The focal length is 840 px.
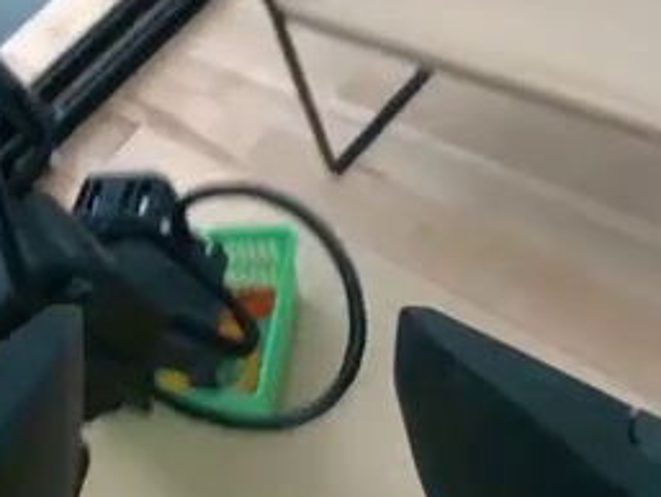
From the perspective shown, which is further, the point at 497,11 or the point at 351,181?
the point at 351,181

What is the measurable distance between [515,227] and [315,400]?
0.512ft

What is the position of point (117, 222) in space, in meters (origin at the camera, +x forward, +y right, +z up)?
(0.365, -0.096, 0.011)

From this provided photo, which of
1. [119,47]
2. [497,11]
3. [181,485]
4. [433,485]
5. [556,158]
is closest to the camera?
[433,485]

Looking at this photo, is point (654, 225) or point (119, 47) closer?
point (654, 225)

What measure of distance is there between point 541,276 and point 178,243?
229 mm

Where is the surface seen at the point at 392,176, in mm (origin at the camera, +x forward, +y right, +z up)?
(569, 38, 48)

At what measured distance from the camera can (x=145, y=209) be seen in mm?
398

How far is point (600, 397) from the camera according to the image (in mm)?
84

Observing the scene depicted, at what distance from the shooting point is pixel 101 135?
67.6 centimetres

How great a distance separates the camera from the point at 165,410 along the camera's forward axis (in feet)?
1.669

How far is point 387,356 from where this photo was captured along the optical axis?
49.4cm

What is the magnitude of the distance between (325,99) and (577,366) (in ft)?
0.884

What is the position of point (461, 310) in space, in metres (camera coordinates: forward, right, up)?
(0.500, 0.071, -0.034)

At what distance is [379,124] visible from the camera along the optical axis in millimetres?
596

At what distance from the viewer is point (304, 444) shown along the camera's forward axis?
0.476 m

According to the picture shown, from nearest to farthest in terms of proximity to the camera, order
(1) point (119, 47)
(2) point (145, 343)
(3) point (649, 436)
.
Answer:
(3) point (649, 436) → (2) point (145, 343) → (1) point (119, 47)

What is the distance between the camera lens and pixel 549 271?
49.9 centimetres

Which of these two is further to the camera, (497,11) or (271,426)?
(271,426)

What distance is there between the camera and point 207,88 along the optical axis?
0.673m

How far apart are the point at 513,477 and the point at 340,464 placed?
39.3cm

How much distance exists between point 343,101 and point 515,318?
0.714 feet

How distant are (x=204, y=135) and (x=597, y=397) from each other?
579mm
